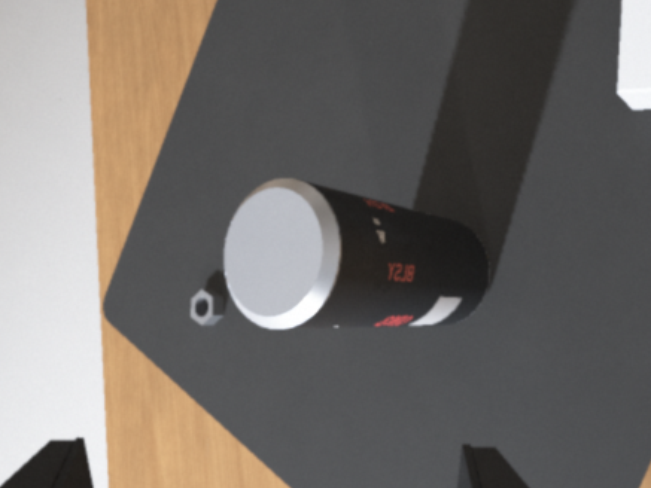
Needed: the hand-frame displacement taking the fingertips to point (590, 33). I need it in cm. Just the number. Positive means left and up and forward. [-13.1, 2.5, 23.1]
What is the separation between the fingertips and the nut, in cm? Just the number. 32.0
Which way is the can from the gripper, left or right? right
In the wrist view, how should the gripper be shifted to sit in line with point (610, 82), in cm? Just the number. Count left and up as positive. [-13.7, 0.7]
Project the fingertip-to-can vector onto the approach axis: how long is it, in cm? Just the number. 10.7
